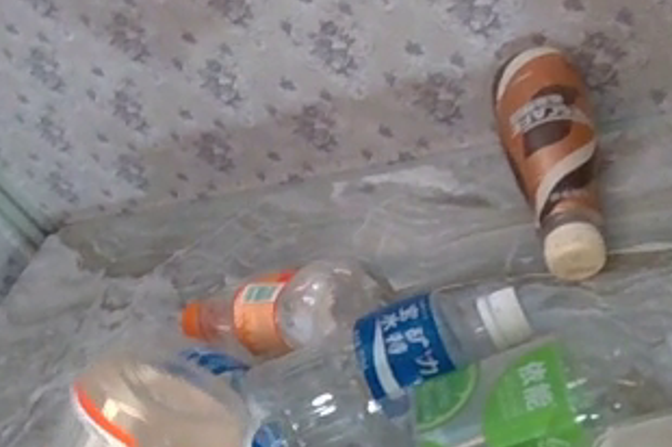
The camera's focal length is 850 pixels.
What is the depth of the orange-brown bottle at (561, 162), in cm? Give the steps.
Actual span ≈ 4.7 cm
Edge pixels: (515, 174), (595, 154)
Span in pixels = √((595 - 515)² + (174 - 154)²) = 82 px
Distance = focal length × actual span / span in pixels = 850 × 4.7 / 82 = 48.7 cm
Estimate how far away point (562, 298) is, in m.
0.484
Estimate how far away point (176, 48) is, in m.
0.694
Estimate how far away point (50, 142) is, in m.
0.865
